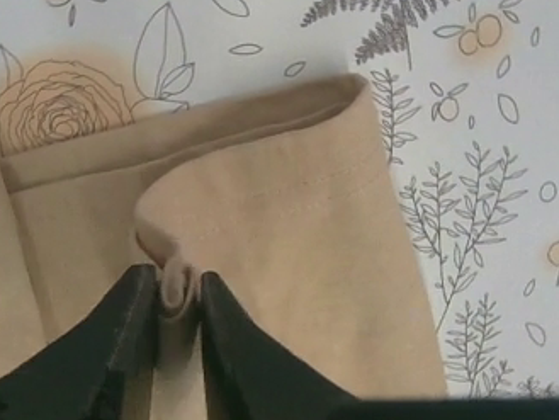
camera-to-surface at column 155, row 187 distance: 18.3 centimetres.
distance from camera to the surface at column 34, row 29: 16.9 centimetres.
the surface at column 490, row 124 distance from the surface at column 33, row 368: 16.4 centimetres.
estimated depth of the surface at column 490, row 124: 21.1 centimetres.
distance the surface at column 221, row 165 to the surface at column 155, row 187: 2.0 centimetres.
